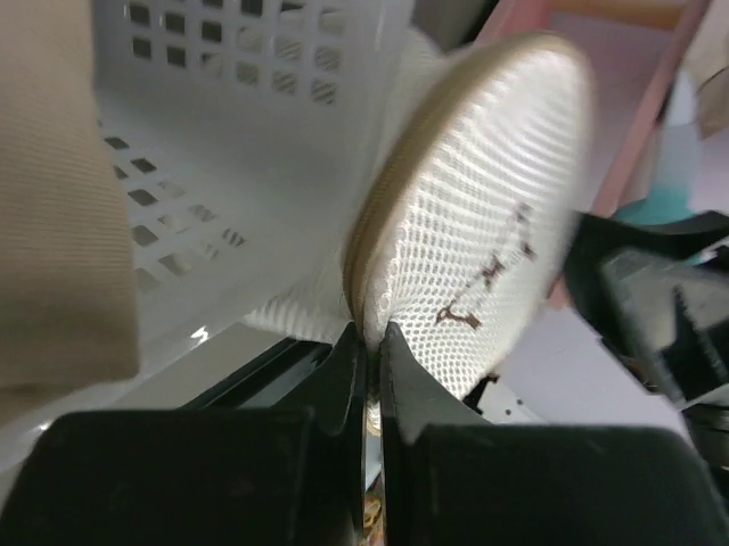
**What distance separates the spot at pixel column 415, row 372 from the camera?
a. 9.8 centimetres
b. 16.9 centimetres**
a.

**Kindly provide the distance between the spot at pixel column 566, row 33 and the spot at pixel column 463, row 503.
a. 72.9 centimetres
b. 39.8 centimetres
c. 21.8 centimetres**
a.

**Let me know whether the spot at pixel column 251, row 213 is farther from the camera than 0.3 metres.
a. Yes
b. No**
b.

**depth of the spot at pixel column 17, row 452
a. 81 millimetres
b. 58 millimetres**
a.

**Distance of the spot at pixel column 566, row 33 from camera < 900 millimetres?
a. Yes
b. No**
a.

